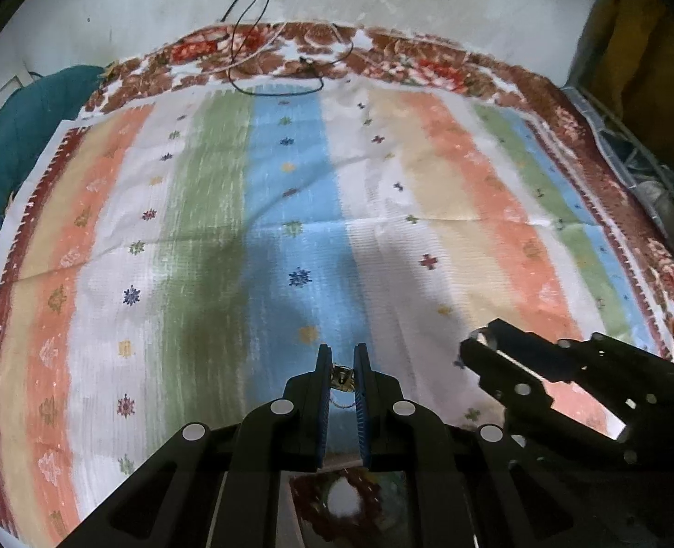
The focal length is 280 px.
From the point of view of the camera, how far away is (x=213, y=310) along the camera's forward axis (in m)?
0.254

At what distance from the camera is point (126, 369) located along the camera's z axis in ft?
0.678

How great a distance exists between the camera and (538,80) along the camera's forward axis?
670 millimetres

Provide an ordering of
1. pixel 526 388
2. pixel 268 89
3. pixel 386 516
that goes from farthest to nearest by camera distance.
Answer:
pixel 268 89 > pixel 386 516 > pixel 526 388

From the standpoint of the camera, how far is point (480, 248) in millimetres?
329

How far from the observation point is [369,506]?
0.177 metres

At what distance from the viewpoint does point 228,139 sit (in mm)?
380

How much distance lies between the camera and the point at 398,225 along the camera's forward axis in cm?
32.7

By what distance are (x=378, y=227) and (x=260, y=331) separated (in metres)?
0.174

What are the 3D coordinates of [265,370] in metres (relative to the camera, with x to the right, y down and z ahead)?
(-0.063, 0.083, 0.233)

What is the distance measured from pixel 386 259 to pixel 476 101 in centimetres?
60.9

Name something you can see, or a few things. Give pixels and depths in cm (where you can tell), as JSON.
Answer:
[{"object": "striped cloth", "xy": [226, 202], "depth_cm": 32.0}, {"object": "small gold earring", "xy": [340, 378]}, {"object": "black cable", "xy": [283, 95]}]

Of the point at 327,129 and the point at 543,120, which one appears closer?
the point at 327,129

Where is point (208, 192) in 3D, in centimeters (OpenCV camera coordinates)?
(-16.3, -10.4, 32.5)

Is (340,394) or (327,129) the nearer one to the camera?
(340,394)

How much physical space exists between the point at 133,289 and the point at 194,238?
0.294 ft

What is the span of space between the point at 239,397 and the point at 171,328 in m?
0.094

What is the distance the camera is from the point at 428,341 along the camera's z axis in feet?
0.859
